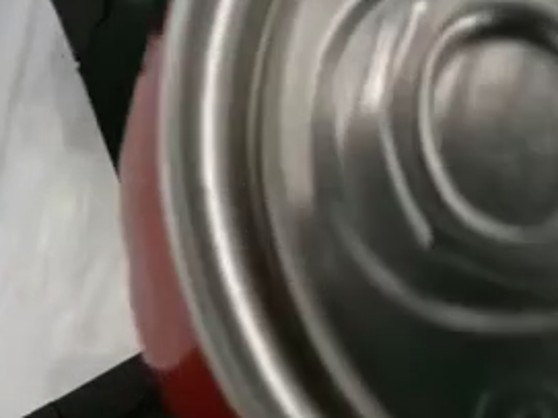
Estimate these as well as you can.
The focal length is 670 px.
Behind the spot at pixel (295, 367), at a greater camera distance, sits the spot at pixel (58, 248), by 3.6 inches.
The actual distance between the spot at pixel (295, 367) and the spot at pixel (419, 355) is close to 0.5 inches.
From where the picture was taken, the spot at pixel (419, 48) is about 2.6 inches away.
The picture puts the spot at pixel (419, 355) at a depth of 2.5 inches.
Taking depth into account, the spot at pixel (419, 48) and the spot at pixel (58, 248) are 4.4 inches apart.
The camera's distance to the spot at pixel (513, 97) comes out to 2.5 inches.
